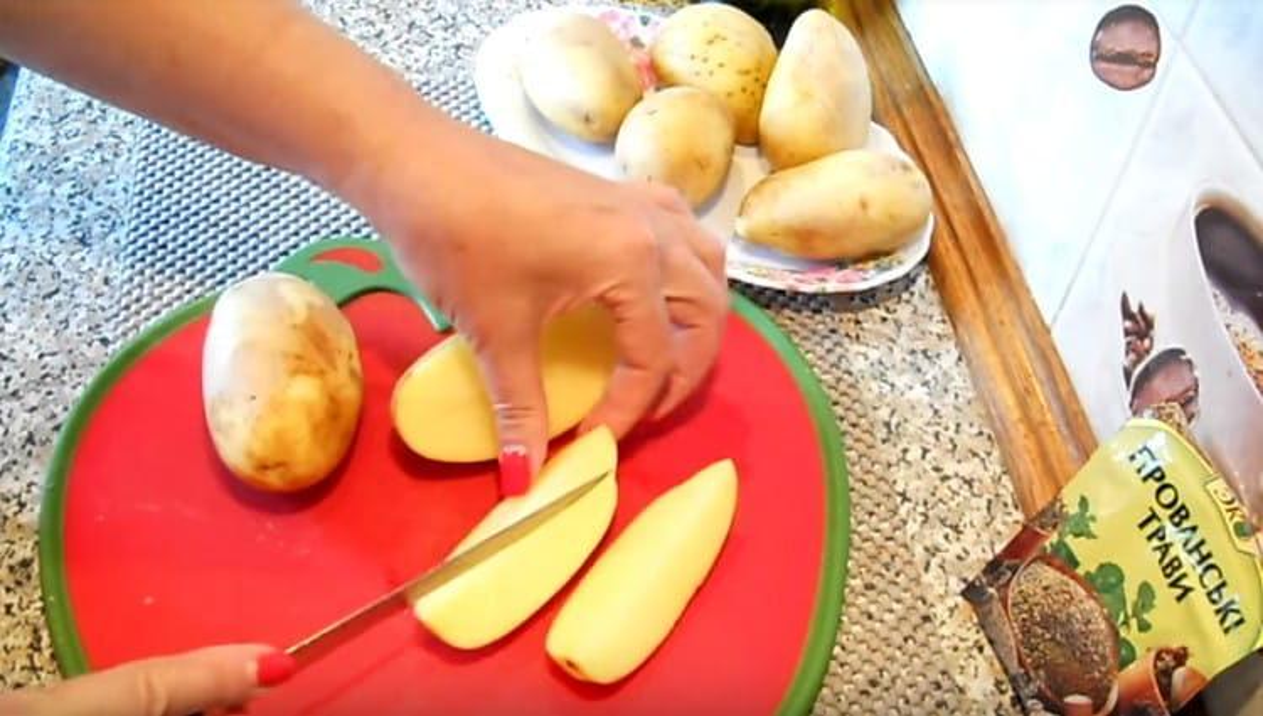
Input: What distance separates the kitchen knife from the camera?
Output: Close to 30.3 inches.
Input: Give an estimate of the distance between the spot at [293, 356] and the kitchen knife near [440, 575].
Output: Close to 4.2 inches.
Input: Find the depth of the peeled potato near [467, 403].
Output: 32.4 inches from the camera.
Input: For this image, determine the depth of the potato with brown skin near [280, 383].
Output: I'd say 30.9 inches.
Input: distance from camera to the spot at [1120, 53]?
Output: Maybe 33.1 inches.
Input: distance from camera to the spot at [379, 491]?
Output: Around 32.6 inches.
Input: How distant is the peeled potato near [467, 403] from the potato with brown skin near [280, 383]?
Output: Roughly 3.2 inches in a straight line.
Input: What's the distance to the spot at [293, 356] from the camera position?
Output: 31.3 inches from the camera.
